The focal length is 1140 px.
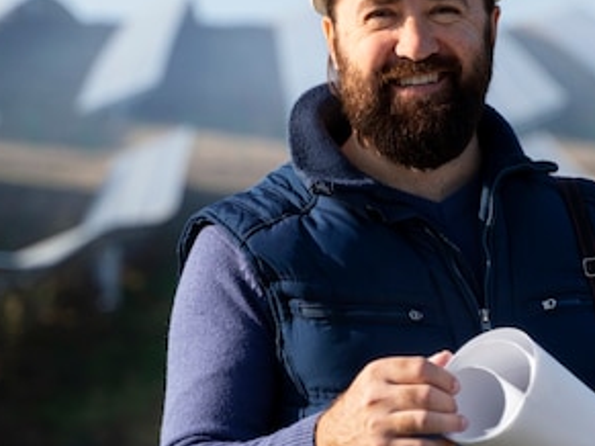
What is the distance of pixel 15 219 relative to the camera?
18006 millimetres

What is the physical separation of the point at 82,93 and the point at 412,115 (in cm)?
2059

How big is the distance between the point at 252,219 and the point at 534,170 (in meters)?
0.56

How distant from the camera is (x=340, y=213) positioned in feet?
6.62

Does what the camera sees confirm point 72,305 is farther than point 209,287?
Yes

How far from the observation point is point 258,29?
1177 inches

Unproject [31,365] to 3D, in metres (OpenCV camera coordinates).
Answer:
(-3.40, 1.83, 15.13)

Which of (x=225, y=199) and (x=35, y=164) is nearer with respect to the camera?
(x=225, y=199)

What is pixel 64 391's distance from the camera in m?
14.6

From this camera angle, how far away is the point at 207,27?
29594 millimetres

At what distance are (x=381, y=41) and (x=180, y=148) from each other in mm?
16843

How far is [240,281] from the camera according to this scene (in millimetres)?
1969

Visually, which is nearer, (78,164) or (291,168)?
(291,168)

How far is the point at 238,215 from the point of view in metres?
2.01

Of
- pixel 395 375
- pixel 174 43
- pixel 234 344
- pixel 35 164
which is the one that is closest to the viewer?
pixel 395 375

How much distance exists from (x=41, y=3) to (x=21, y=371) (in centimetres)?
1419

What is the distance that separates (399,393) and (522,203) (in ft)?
2.21

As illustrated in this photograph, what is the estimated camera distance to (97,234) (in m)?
14.5

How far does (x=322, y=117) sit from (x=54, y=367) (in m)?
13.5

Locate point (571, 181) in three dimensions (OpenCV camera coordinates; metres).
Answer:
(0.53, -0.08, 2.19)

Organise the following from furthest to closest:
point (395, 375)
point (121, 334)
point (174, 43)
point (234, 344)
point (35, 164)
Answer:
point (174, 43) > point (35, 164) > point (121, 334) > point (234, 344) > point (395, 375)

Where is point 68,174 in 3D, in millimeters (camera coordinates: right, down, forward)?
(-3741, -788, 19310)

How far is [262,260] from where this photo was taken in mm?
1943
